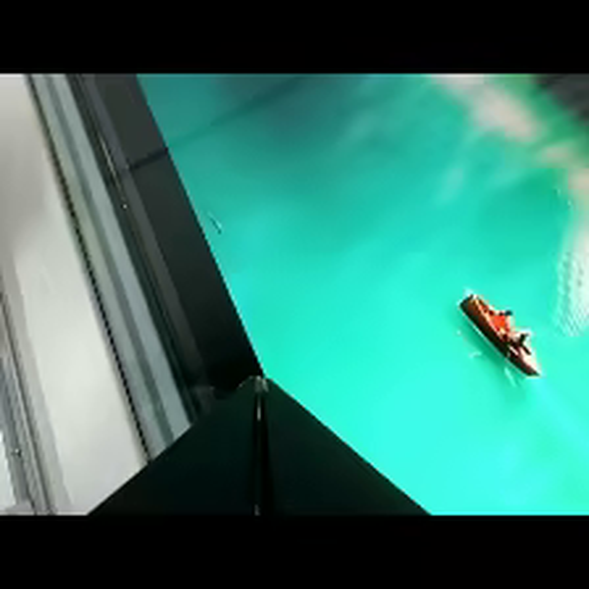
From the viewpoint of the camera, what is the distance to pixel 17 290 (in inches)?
22.44

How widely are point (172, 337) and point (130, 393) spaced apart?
0.188ft

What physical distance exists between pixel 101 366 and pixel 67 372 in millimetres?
33

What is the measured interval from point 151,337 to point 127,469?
0.11 m

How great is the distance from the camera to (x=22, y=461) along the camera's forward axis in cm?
49.0

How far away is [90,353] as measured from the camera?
1.714ft

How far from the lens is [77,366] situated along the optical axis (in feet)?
1.71

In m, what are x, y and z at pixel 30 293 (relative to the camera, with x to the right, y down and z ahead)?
(-0.211, -0.031, 0.567)

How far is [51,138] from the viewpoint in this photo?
63.8 cm

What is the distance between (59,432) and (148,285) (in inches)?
5.75

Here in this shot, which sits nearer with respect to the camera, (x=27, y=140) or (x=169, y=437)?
(x=169, y=437)

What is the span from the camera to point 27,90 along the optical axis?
0.68 m

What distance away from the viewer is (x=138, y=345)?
1.683 ft

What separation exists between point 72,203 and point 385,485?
518 millimetres

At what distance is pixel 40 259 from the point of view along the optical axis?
1.901ft

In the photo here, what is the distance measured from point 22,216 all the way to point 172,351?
0.23 m

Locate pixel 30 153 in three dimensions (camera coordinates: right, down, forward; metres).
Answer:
(-0.237, -0.182, 0.636)

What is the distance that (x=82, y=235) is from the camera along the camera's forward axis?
0.58 m

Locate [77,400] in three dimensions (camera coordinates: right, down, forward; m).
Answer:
(-0.149, 0.063, 0.508)
